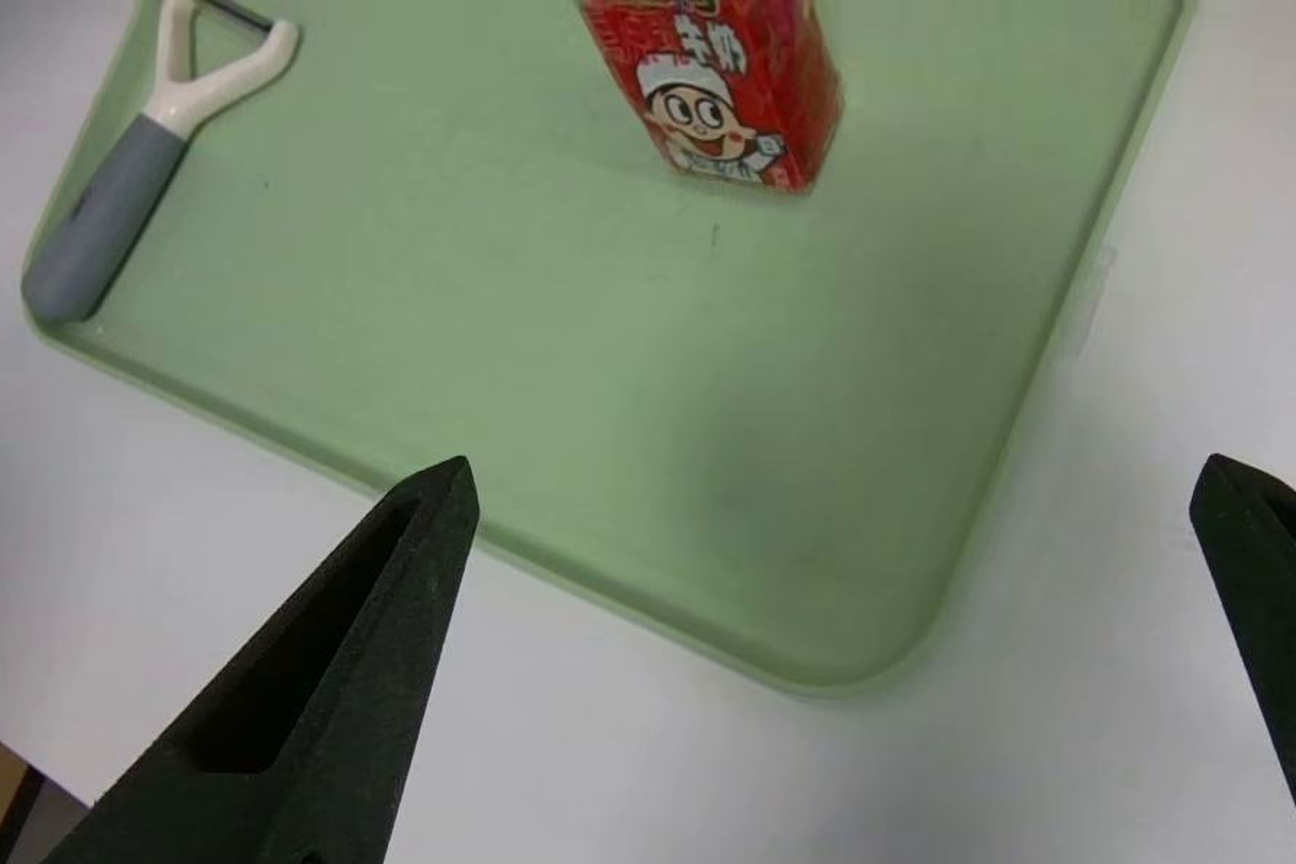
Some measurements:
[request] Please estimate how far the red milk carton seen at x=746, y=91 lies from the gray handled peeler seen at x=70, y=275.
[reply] The distance of the red milk carton seen at x=746, y=91 from the gray handled peeler seen at x=70, y=275 is about 28 centimeters.
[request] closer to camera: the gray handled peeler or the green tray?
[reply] Of the gray handled peeler and the green tray, nearest the camera position is the green tray.
